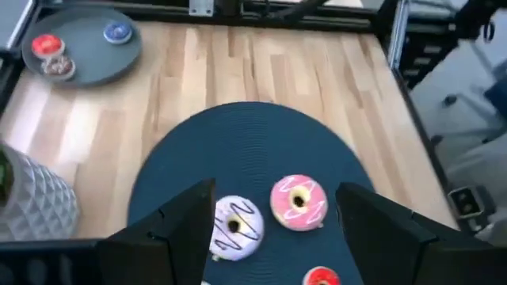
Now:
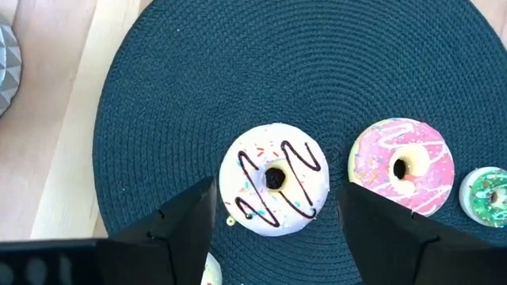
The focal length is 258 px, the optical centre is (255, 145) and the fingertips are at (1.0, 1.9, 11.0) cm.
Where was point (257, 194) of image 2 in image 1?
[225, 235]
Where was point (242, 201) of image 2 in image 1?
[218, 241]
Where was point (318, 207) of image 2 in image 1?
[259, 232]
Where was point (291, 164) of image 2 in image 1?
[238, 214]
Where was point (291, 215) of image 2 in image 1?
[246, 242]
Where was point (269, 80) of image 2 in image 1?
[221, 174]
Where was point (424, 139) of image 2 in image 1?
[301, 182]
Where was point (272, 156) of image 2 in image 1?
[227, 212]
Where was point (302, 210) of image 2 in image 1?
[251, 236]
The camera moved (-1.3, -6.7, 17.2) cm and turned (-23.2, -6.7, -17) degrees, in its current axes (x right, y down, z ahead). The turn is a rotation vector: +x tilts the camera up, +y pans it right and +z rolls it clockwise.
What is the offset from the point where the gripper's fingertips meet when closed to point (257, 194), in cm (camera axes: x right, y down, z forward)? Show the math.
In image 1: (225, 235)
Lens distortion: small
Corrected for the turn = (225, 235) rotated by (23.2, 6.7, 17) degrees = (248, 121)
Disparity in y = 121 - 194 = -73 px
Pixels from centre = 121 - 145 = -24 px
Depth = (focal length * move down - pixels from centre * move ahead) / disparity = (258 * (-6.7) - (-24) * 17.2) / (-73) = (-1728.6 - (-412.8)) / (-73) = -1315.8 / (-73) = 18.0 cm
Right of the camera = (x - centre x) * depth / focal length = (257 - 255) * 18.0 / 258 = 0.1 cm
Down from the camera = (y - centre y) * depth / focal length = (194 - 145) * 18.0 / 258 = 3.4 cm
Offset = (right, down, depth) - fingertips = (0.1, 3.4, 18.0) - (1.0, 1.9, 11.0) = (-0.9, 1.5, 7.0) cm
Between the fingers? no
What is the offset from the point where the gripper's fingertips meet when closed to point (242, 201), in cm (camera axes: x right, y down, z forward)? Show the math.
In image 1: (218, 241)
Lens distortion: small
Corrected for the turn = (218, 241) rotated by (23.2, 6.7, 17) degrees = (240, 124)
Disparity in y = 124 - 201 = -77 px
Pixels from centre = 124 - 145 = -21 px
Depth = (focal length * move down - pixels from centre * move ahead) / disparity = (258 * (-6.7) - (-21) * 17.2) / (-77) = (-1728.6 - (-361.2)) / (-77) = -1367.4 / (-77) = 17.8 cm
Right of the camera = (x - centre x) * depth / focal length = (242 - 255) * 17.8 / 258 = -0.9 cm
Down from the camera = (y - centre y) * depth / focal length = (201 - 145) * 17.8 / 258 = 3.9 cm
Offset = (right, down, depth) - fingertips = (-0.9, 3.9, 17.8) - (1.0, 1.9, 11.0) = (-1.9, 2.0, 6.8) cm
Between the fingers? no
